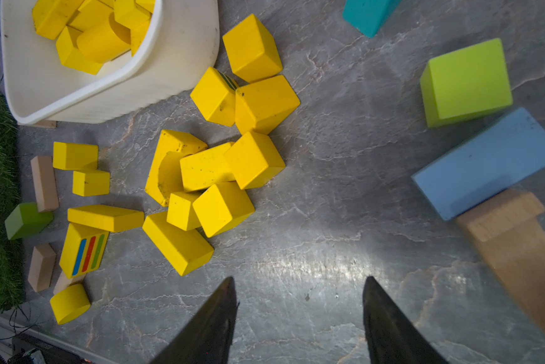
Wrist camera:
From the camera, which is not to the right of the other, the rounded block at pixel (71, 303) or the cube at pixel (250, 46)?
the rounded block
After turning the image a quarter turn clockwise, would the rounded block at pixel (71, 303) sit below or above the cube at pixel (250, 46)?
above
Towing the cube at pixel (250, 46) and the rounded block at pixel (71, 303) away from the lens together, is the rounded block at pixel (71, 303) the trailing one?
no
